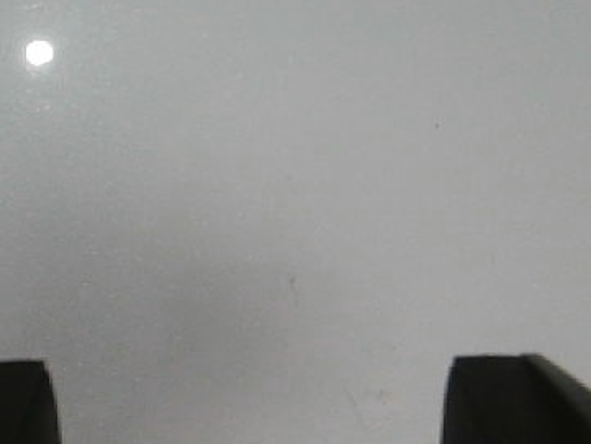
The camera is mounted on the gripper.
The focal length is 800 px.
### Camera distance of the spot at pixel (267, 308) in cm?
36.1 centimetres

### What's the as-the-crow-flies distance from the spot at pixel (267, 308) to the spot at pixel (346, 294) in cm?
3.6 centimetres

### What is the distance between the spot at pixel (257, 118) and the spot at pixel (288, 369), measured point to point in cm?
12.1 centimetres

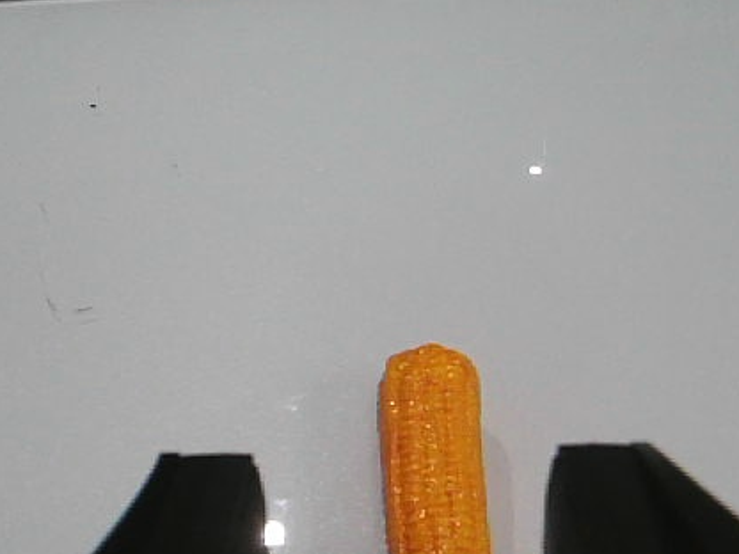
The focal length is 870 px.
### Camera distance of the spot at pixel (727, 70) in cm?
61.4 centimetres

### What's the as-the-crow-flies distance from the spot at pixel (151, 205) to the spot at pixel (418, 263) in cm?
18.3 centimetres

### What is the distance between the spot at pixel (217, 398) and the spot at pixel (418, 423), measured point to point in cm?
12.3 centimetres

